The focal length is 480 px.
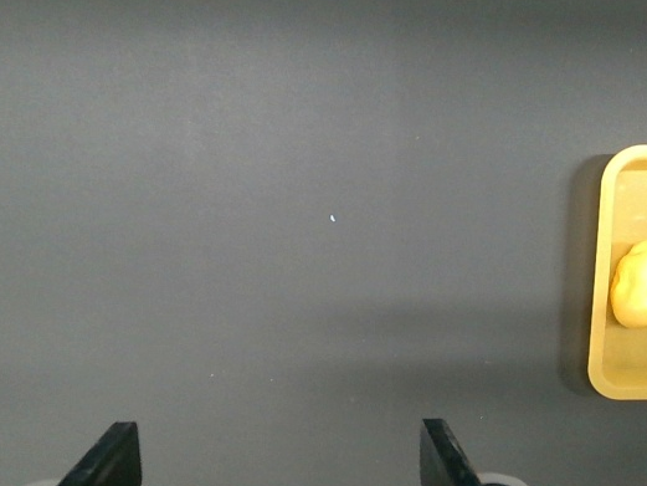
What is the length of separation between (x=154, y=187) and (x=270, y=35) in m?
0.197

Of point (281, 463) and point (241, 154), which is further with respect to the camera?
point (281, 463)

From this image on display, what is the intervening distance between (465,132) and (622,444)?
398mm

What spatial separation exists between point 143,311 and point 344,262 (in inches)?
9.01

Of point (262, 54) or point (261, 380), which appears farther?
point (261, 380)

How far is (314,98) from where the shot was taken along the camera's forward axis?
0.504 m

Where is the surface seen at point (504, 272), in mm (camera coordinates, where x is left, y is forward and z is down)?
(-195, 522, 33)

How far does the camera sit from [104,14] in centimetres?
49.5

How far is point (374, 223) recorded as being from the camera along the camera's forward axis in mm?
517

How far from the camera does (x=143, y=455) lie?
0.542 meters

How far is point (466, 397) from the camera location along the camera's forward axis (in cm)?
53.6

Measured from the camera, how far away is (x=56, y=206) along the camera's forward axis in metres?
0.514

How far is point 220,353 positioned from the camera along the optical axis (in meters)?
0.530

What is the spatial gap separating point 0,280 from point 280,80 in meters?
0.378

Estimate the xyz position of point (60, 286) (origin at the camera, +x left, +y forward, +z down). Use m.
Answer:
(0.292, 0.522, 0.048)

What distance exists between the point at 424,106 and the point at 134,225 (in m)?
0.331

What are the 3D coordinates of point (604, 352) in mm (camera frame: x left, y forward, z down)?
(-307, 525, 120)

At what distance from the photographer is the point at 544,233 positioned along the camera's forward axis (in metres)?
0.518

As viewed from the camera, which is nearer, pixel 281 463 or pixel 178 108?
pixel 178 108

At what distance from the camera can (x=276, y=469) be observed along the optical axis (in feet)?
1.784

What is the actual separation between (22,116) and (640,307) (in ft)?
2.157
